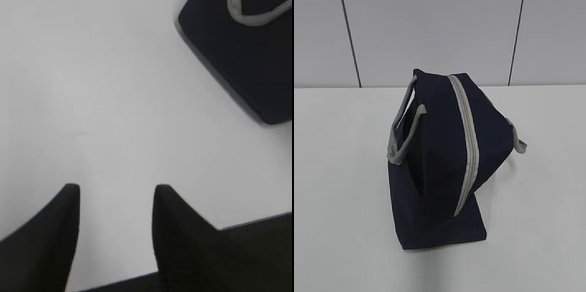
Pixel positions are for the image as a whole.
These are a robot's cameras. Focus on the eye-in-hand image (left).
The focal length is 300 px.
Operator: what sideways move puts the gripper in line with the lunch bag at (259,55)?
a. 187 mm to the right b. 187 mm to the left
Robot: a
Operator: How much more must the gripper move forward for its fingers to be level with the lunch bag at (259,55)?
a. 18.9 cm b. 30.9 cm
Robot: b
